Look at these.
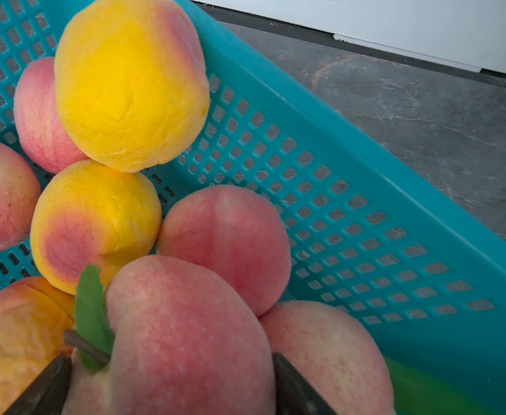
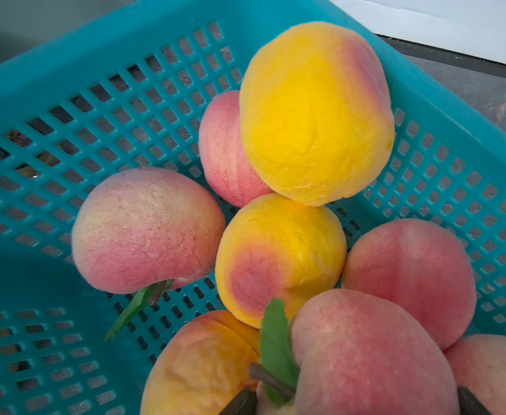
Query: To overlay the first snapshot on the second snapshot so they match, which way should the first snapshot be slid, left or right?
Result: right
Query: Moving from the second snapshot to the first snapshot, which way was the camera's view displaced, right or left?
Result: right
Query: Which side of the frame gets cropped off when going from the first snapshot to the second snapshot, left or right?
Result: right
